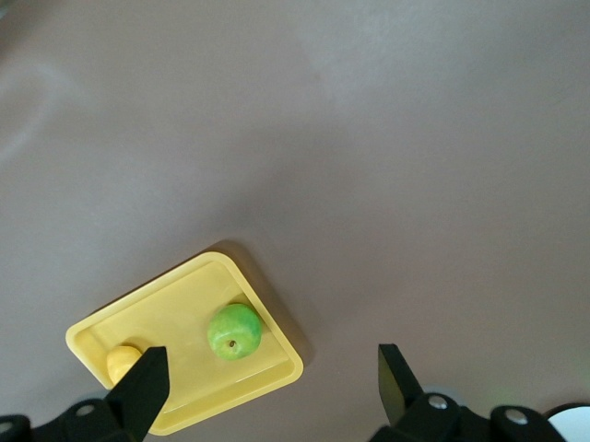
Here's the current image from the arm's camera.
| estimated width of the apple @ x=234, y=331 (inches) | 3.1 |
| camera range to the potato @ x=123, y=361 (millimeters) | 580 |
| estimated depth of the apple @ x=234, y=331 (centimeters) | 51.1 |
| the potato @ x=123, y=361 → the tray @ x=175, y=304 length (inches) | 5.0 |
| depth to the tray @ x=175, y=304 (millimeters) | 582 |
